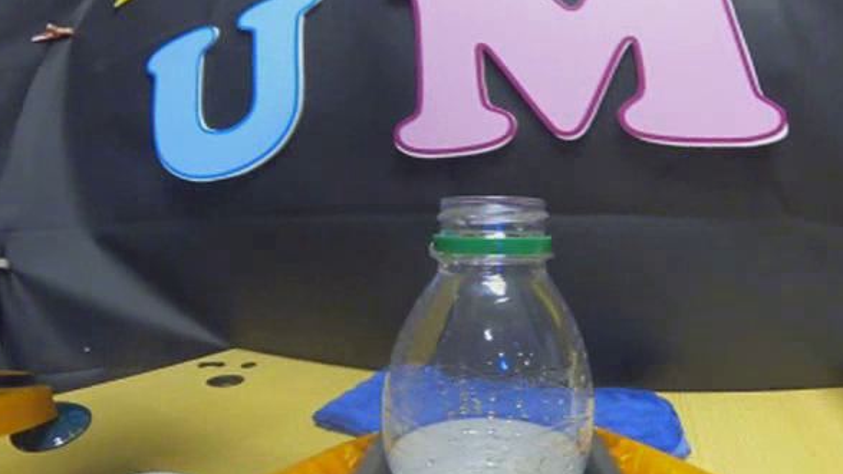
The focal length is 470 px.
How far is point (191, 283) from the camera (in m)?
0.604
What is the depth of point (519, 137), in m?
0.514
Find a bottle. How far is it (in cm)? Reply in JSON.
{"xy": [487, 420], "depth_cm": 11.5}
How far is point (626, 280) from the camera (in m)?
0.537
